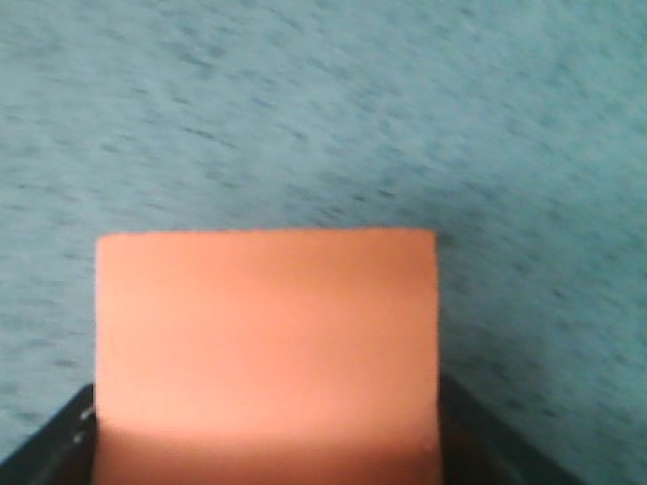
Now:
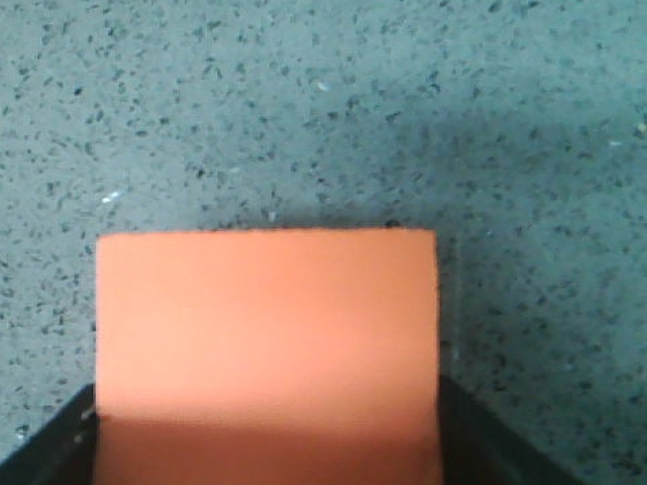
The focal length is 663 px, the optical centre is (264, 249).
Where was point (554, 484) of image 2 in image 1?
on the gripper
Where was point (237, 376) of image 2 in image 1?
moved
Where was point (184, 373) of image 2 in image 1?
moved
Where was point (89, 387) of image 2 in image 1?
on the gripper
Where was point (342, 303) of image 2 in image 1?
moved
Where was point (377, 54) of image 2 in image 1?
out of view
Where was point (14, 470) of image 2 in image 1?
on the gripper
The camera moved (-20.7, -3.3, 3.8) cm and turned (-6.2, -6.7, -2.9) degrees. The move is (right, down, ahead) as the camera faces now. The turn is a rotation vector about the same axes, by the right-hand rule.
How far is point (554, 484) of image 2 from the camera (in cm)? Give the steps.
Match in image 1: it moves with the camera, so can't triangulate
Estimated depth ≈ 7.6 cm
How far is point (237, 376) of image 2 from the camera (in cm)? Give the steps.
Match in image 1: it moved, so can't triangulate
Estimated depth ≈ 9.5 cm
